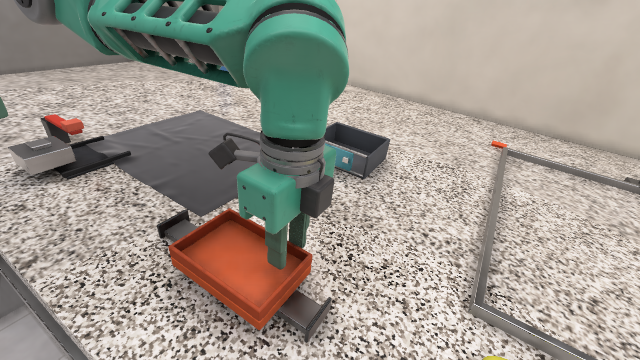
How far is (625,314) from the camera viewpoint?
1.311ft

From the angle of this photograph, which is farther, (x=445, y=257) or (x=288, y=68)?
(x=445, y=257)

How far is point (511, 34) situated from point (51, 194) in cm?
125.9

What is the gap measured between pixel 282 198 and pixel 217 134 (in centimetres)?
54.5

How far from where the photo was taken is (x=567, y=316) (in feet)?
1.270

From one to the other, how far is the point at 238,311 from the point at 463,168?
62.7 cm

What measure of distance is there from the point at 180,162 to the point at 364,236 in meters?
0.411

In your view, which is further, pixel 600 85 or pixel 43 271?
pixel 600 85

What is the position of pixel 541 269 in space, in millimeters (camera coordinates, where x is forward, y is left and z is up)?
(456, -348, -141)

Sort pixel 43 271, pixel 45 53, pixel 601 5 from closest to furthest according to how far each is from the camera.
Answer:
pixel 43 271, pixel 601 5, pixel 45 53

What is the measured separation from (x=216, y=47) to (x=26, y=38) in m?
1.212

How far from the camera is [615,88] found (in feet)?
2.821

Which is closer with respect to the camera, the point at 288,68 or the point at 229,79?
the point at 288,68

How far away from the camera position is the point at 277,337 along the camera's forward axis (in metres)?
0.324

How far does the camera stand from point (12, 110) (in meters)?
0.739

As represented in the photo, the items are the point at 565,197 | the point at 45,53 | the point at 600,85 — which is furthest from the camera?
the point at 45,53

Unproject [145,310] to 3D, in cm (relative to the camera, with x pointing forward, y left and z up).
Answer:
(33.5, 20.1, -15.1)

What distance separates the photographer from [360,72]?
125.6 centimetres

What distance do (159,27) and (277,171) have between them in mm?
167

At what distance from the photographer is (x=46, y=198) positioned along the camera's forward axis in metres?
0.477

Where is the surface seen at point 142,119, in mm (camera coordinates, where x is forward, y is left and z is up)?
(774, 473, 161)

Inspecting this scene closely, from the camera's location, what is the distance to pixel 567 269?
462 mm

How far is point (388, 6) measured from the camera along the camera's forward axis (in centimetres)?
109.3
